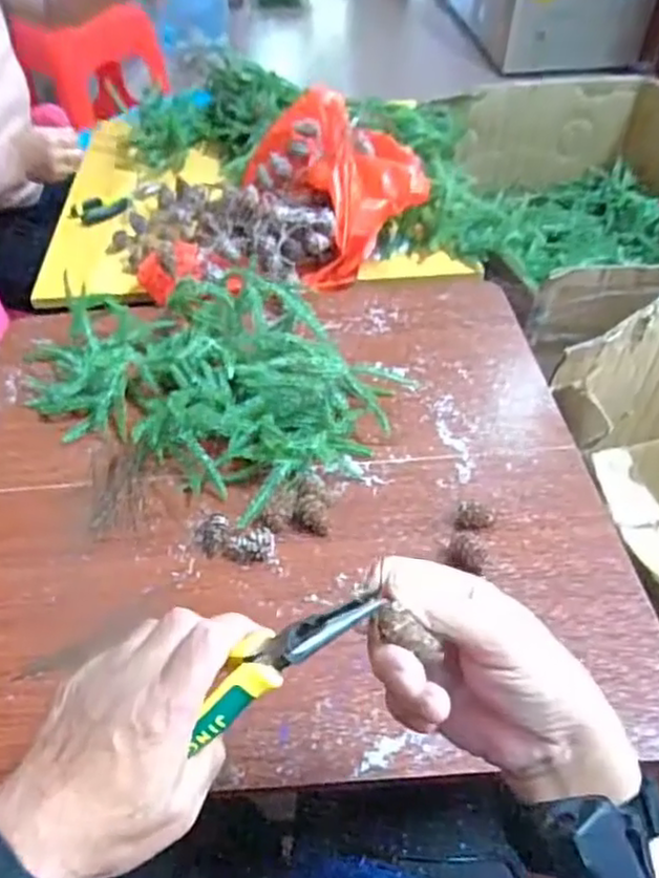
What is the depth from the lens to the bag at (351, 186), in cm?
89.3
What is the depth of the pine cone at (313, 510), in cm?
60.1
